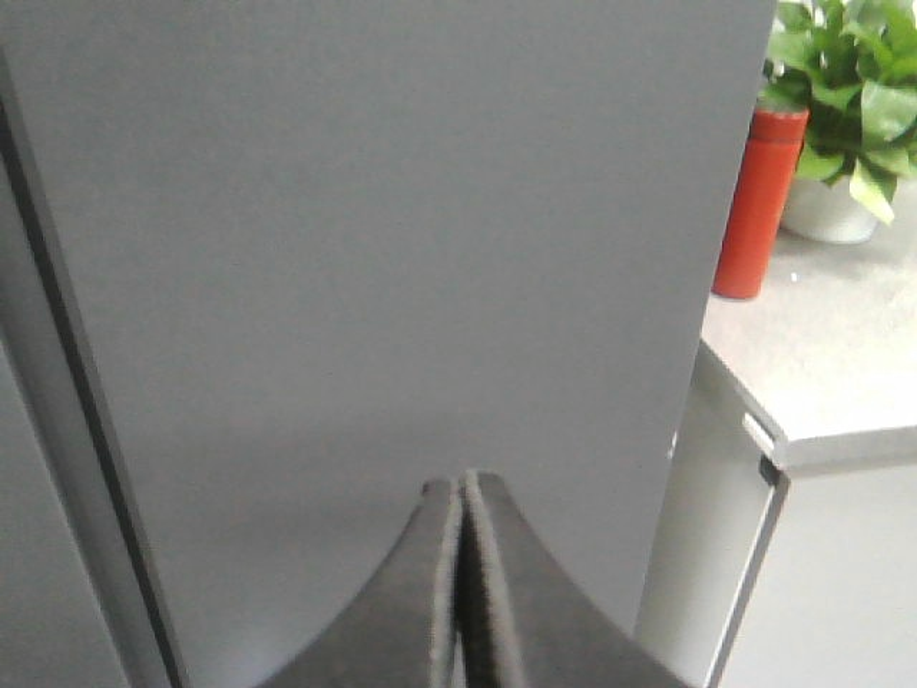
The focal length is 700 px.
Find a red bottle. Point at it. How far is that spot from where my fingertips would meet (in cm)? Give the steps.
Where the fingertips would meet: pixel (468, 519), depth ≈ 11.7 cm
Red bottle: pixel (760, 201), depth ≈ 78.8 cm
Forward = object depth − fingertip depth = 78.8 − 11.7 = 67.1 cm
Right of the fingertips ≈ 32.9 cm
Down from the fingertips ≈ -17.4 cm
Distance = √(forward² + right² + down²) = √(67.1² + 32.9² + (-17.4)²) = 76.7 cm
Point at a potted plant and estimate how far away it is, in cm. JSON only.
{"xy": [846, 101], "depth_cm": 83.8}
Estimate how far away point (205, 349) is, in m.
0.493
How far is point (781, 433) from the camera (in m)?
0.673
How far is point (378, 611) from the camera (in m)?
0.075
